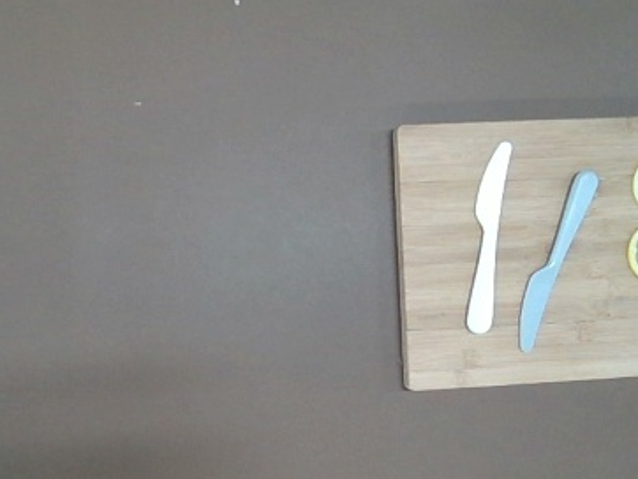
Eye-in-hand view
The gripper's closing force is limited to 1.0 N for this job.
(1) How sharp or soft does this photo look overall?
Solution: The photo looks somewhat soft, with little fine detail.
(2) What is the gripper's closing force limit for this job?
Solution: The closing force limit is 1.0 N.
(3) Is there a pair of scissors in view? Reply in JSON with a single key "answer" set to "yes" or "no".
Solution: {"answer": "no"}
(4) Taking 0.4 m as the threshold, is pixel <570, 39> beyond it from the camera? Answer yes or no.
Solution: Yes
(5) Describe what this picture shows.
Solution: A white knife and a light blue knife lie on a wooden board on a plain grey-brown surface, with parts of two yellow round items at the right edge.
